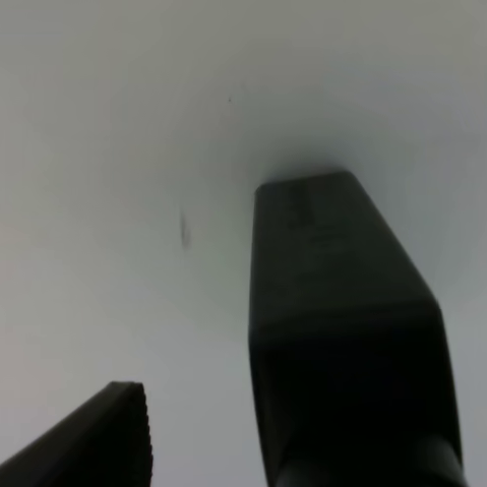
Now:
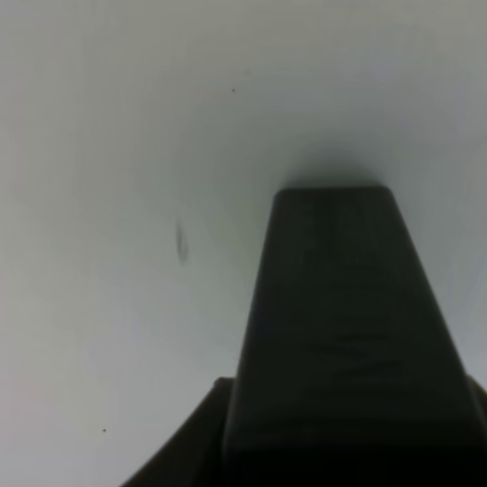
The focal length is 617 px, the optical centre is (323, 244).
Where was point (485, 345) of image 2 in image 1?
[451, 322]
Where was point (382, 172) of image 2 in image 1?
[357, 168]
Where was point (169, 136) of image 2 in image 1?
[174, 139]
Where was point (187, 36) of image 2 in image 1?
[190, 53]
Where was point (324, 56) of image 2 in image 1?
[306, 69]
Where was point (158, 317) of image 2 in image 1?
[162, 302]
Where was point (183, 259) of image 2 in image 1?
[185, 248]
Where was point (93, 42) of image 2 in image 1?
[110, 58]
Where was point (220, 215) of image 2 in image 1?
[217, 207]
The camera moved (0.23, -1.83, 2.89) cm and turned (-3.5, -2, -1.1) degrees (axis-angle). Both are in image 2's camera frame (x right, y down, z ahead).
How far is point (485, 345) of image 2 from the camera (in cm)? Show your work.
In image 1: (451, 322)
Lens distortion: small
Corrected for the turn = (451, 322) rotated by (3.5, 2, 1.1) degrees = (472, 287)
Parallax in y = 287 - 345 = -58 px
Pixels from centre = 287 - 244 = 43 px
Depth = (focal length * move down - pixels from centre * move ahead) / parallax = (617 * (-1.83) - 43 * 2.89) / (-58) = (-1129.11 - 124.27) / (-58) = -1253.38 / (-58) = 21.6 cm
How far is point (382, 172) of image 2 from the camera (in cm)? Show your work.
In image 1: (357, 168)
Lens distortion: small
Corrected for the turn = (357, 168) rotated by (3.5, 2, 1.1) degrees = (381, 130)
Parallax in y = 130 - 172 = -42 px
Pixels from centre = 130 - 244 = -114 px
Depth = (focal length * move down - pixels from centre * move ahead) / parallax = (617 * (-1.83) - (-114) * 2.89) / (-42) = (-1129.11 - (-329.46)) / (-42) = -799.65 / (-42) = 19.0 cm
